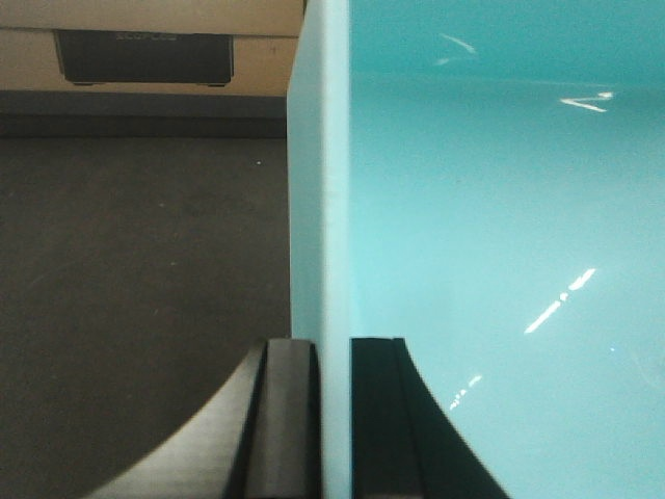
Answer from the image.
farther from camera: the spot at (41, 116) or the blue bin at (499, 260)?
the spot at (41, 116)
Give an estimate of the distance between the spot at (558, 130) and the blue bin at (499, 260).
63 mm
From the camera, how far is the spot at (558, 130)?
224 mm
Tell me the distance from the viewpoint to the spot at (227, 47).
747 mm
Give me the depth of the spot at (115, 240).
683 mm
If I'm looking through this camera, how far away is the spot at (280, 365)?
100 mm
